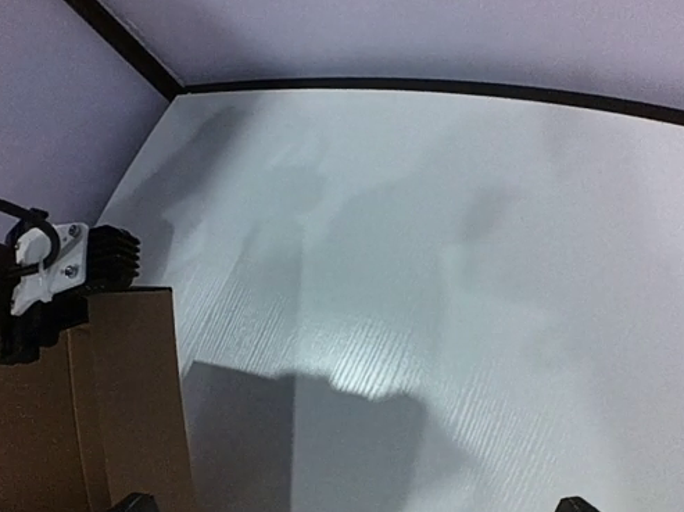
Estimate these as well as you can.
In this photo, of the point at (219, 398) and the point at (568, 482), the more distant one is the point at (219, 398).
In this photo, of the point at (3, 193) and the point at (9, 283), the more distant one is the point at (3, 193).
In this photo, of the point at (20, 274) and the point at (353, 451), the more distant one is the point at (353, 451).
